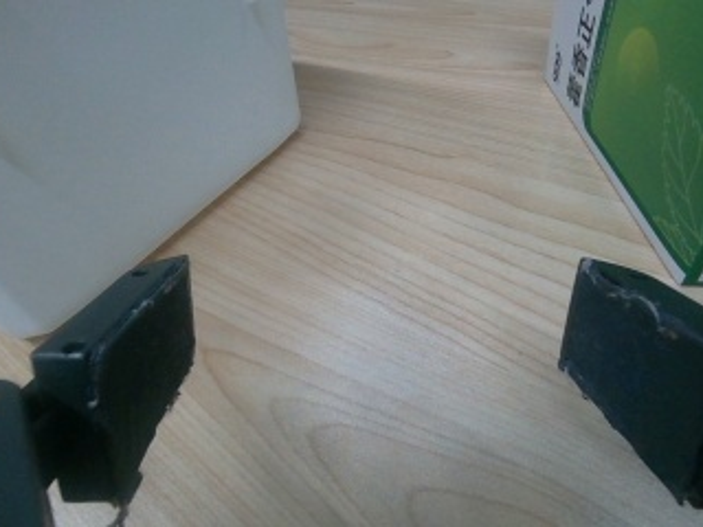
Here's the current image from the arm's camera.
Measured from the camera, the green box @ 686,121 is 13.6 centimeters away.
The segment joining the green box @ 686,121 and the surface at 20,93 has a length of 18.0 centimeters.
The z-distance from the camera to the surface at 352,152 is 21.9 centimeters.
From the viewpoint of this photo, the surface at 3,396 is 5.9 centimeters away.
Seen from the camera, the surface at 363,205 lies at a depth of 19.2 centimeters.
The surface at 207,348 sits 15.0 centimeters from the camera.
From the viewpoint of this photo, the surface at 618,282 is 8.3 centimeters away.
